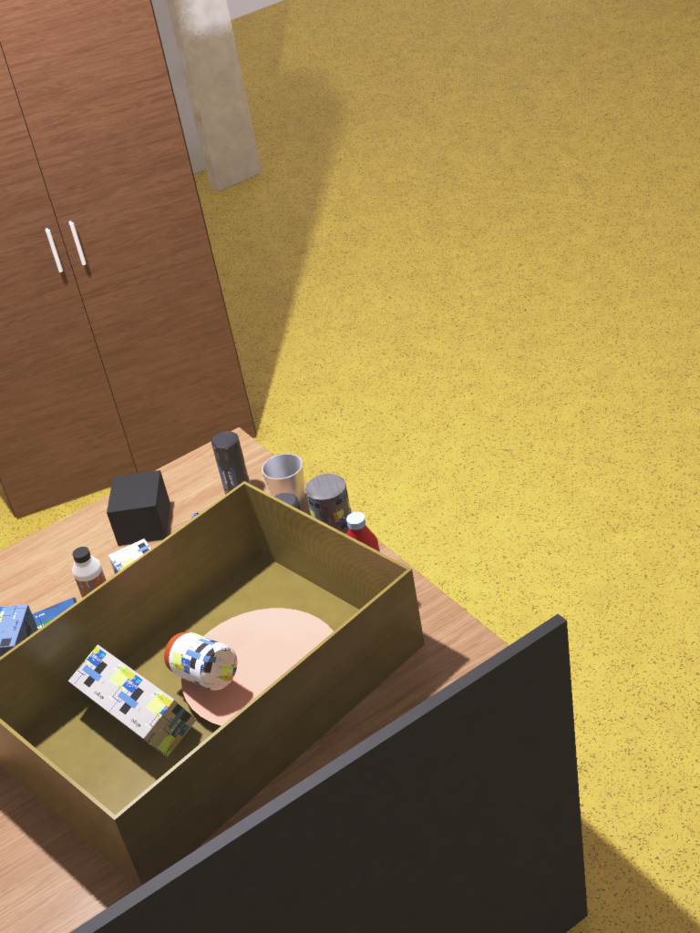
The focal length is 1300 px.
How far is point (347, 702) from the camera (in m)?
2.040
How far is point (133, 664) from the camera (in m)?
2.207
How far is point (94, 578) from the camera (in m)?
2.299
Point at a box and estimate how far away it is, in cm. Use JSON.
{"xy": [138, 507], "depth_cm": 241.7}
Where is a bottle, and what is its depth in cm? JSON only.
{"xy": [87, 570], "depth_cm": 228.8}
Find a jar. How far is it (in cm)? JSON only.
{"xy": [200, 661], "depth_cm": 203.8}
